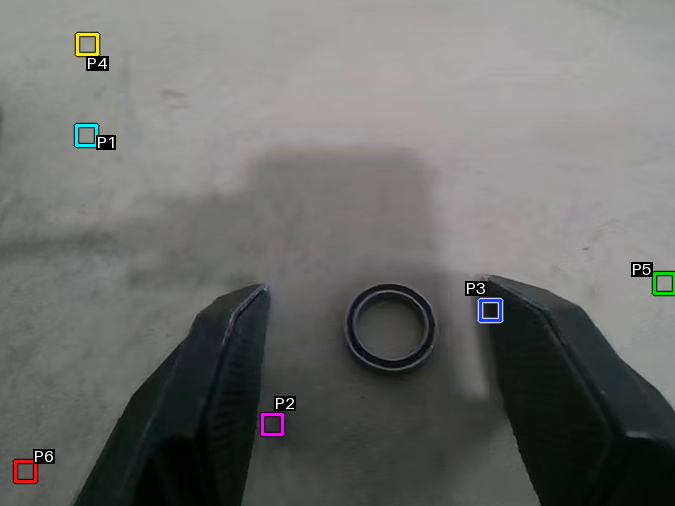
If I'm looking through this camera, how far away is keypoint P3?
approx. 0.101 metres
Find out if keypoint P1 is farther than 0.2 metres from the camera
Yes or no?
no
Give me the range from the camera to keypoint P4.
approx. 0.150 metres
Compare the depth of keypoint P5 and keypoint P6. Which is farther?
keypoint P5
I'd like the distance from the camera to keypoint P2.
approx. 0.089 metres
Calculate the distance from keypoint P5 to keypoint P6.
approx. 0.142 metres
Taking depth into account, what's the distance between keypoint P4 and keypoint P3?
approx. 0.154 metres
